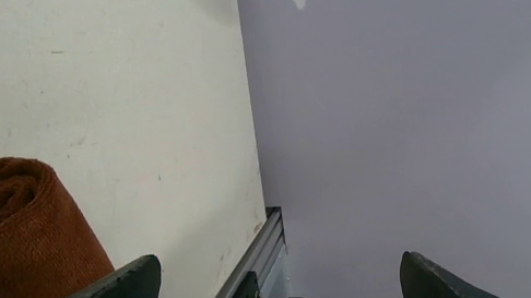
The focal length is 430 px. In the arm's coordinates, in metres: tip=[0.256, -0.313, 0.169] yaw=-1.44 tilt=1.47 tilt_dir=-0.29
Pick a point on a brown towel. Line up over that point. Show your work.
Brown towel: pixel (24, 248)
Where the gripper would land: (46, 265)
Error right in the picture ≈ -0.009 m
Error up in the picture ≈ 0.006 m
Picture right, in the arm's axes = (cos(yaw), sin(yaw)) = (cos(-1.44), sin(-1.44)) = (0.130, -0.991)
Picture up, in the arm's axes = (-sin(yaw), cos(yaw)) = (0.991, 0.130)
Move = error right × picture right + error up × picture up = -0.009 × (0.130, -0.991) + 0.006 × (0.991, 0.130) = (0.005, 0.010) m
Goal = tip + move = (0.256, -0.313) + (0.005, 0.010) = (0.261, -0.303) m
Distance to move = √(0.005² + 0.010²) = 0.011 m
Lined up already (within 0.02 m)? 0.011 < 0.02, so yes
